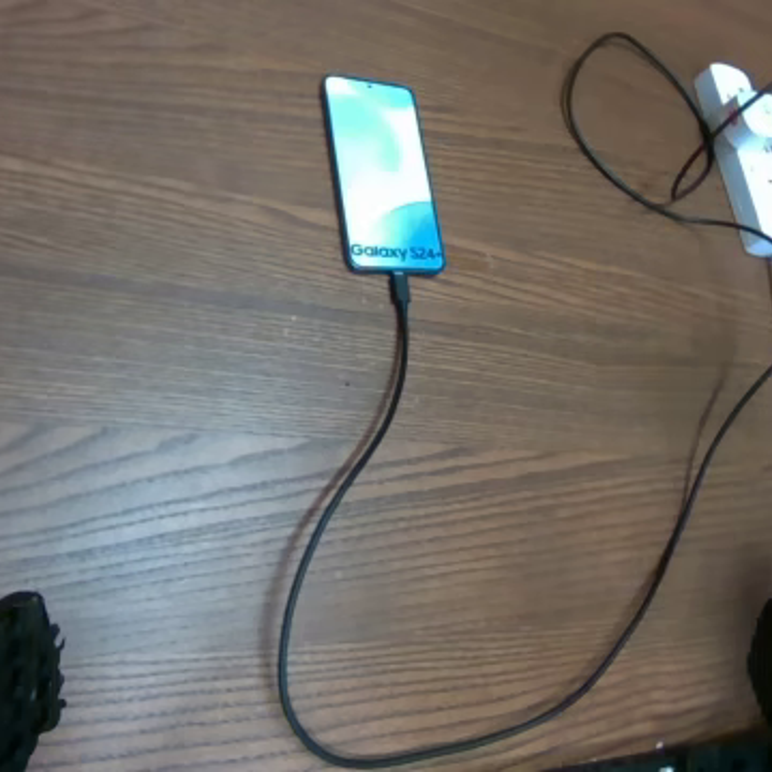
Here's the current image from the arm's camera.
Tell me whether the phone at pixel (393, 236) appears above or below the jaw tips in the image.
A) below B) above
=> B
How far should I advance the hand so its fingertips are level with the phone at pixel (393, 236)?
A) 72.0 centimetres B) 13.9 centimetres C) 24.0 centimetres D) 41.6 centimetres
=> D
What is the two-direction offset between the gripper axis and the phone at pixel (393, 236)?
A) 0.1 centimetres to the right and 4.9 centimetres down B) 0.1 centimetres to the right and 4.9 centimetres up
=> A
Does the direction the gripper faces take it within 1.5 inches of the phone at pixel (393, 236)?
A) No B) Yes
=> A
